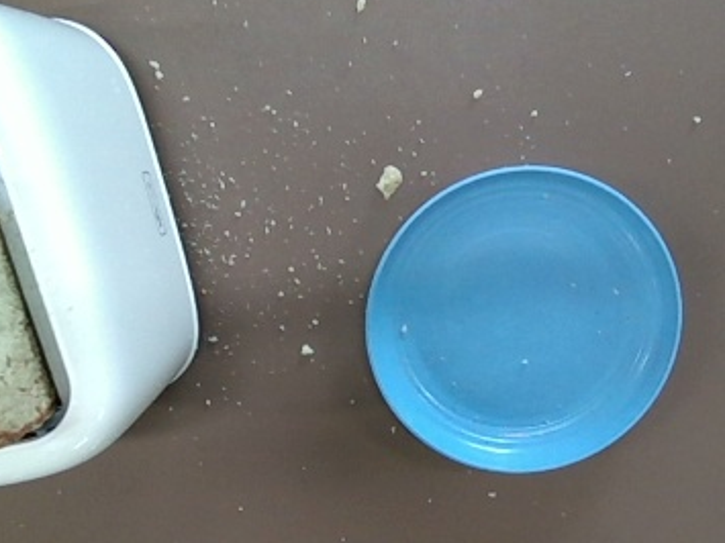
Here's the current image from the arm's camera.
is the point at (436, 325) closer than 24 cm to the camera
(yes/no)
no

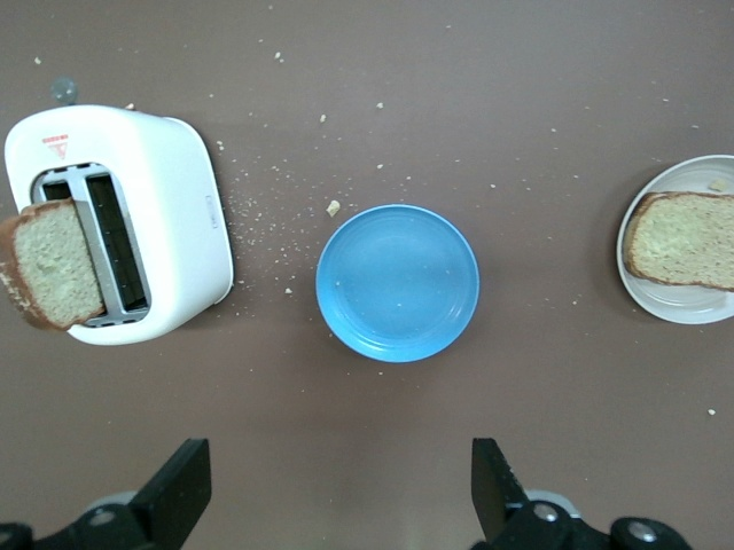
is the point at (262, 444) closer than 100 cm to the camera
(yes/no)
yes

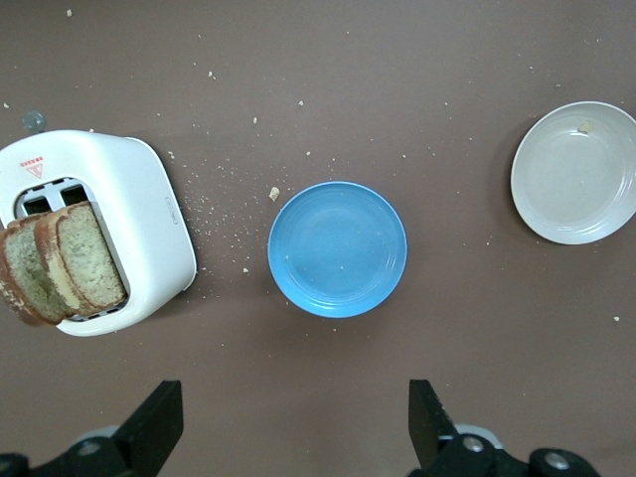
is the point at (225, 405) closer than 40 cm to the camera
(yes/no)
no

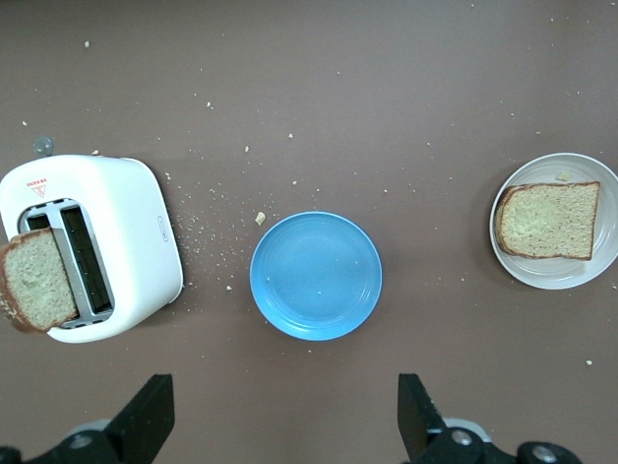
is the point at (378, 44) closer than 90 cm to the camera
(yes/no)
yes

